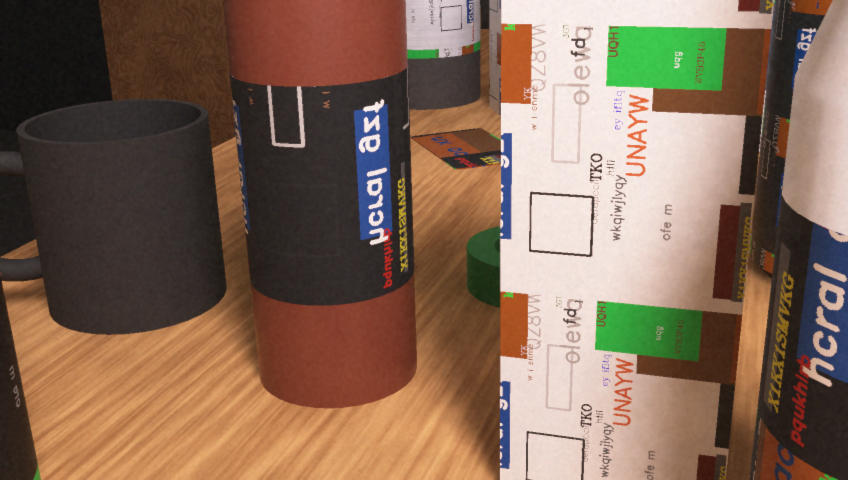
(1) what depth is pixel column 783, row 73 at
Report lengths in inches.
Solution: 15.9
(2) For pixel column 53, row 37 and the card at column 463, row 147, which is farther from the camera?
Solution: pixel column 53, row 37
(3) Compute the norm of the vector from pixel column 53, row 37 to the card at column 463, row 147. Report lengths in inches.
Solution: 127.7
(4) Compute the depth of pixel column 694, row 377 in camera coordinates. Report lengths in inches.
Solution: 10.5
